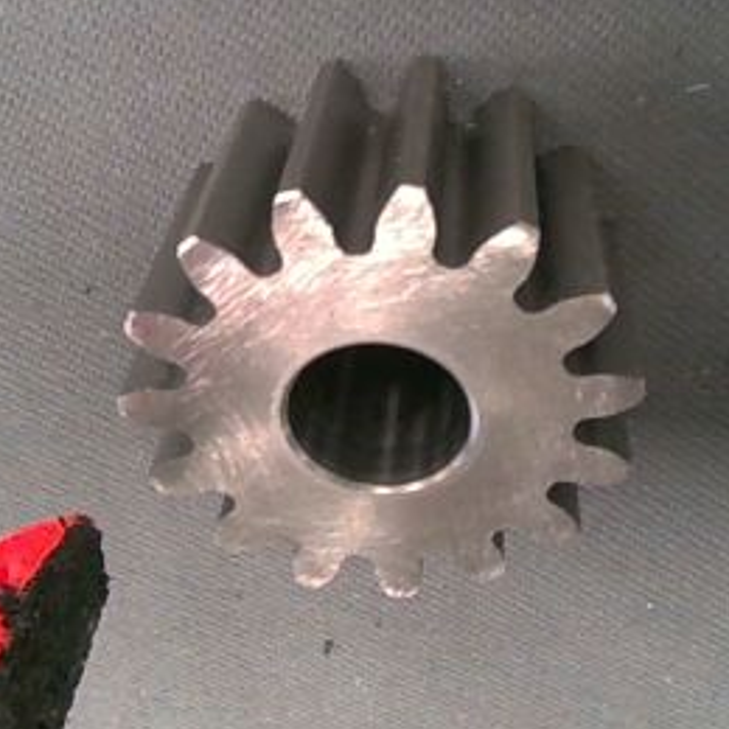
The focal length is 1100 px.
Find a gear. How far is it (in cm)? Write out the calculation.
Pixel: (377, 337)
Opposite edges: (131, 386), (609, 274)
Span in the image = sqrt((609 - 131)**2 + (386 - 274)**2) = 491 px
Real span ~ 3.8 cm
Depth = focal length * real span / span in the image = 1100 * 3.8 / 491 = 8.5 cm
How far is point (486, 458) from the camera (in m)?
0.09
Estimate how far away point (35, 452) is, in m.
0.12
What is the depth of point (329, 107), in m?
0.09
